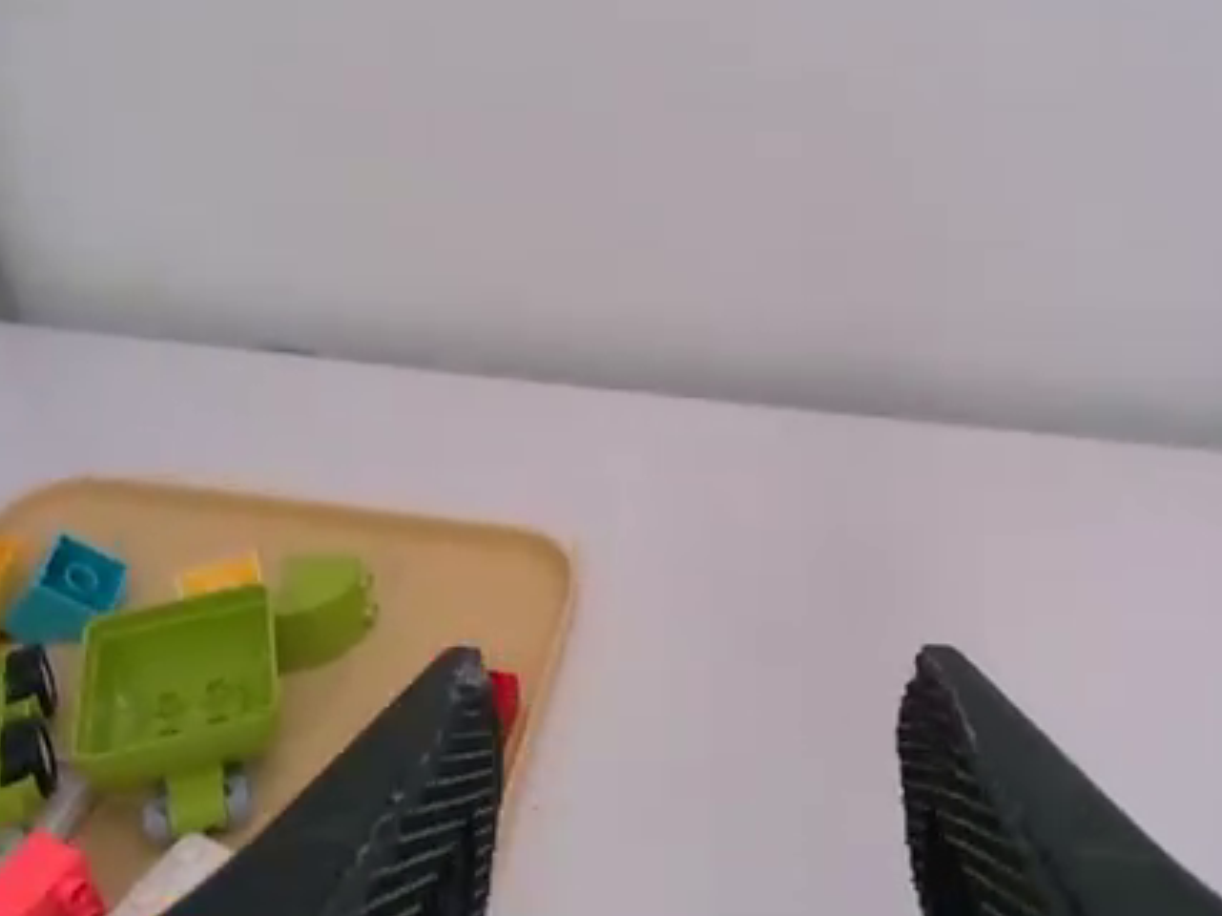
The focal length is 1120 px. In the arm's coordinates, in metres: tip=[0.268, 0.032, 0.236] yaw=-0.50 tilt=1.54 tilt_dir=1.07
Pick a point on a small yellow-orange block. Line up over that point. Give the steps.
Small yellow-orange block: pixel (218, 573)
Spot straight below the gripper: below the picture
Error right in the picture ~ -0.188 m
Error up in the picture ~ 0.281 m
Picture right, in the arm's axes = (cos(yaw), sin(yaw)) = (cos(-0.50), sin(-0.50)) = (0.878, -0.479)
Picture up, in the arm's axes = (-sin(yaw), cos(yaw)) = (0.479, 0.878)
Move = error right * picture right + error up * picture up = -0.188 * (0.878, -0.479) + 0.281 * (0.479, 0.878) = (-0.030, 0.337) m
New position = tip + move = (0.268, 0.032) + (-0.030, 0.337) = (0.238, 0.369) m
Length of the move = sqrt((-0.030)**2 + 0.337**2) = 0.338 m
Already lined up (within 0.02 m)? 0.338 >= 0.02, so no
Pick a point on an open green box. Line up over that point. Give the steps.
Open green box: pixel (178, 674)
Spot straight below the gripper: below the picture
Error right in the picture ~ -0.183 m
Error up in the picture ~ 0.227 m
Picture right, in the arm's axes = (cos(yaw), sin(yaw)) = (cos(-0.50), sin(-0.50)) = (0.878, -0.479)
Picture up, in the arm's axes = (-sin(yaw), cos(yaw)) = (0.479, 0.878)
Move = error right * picture right + error up * picture up = -0.183 * (0.878, -0.479) + 0.227 * (0.479, 0.878) = (-0.052, 0.287) m
New position = tip + move = (0.268, 0.032) + (-0.052, 0.287) = (0.216, 0.319) m
Length of the move = sqrt((-0.052)**2 + 0.287**2) = 0.292 m
Already lined up (within 0.02 m)? 0.292 >= 0.02, so no
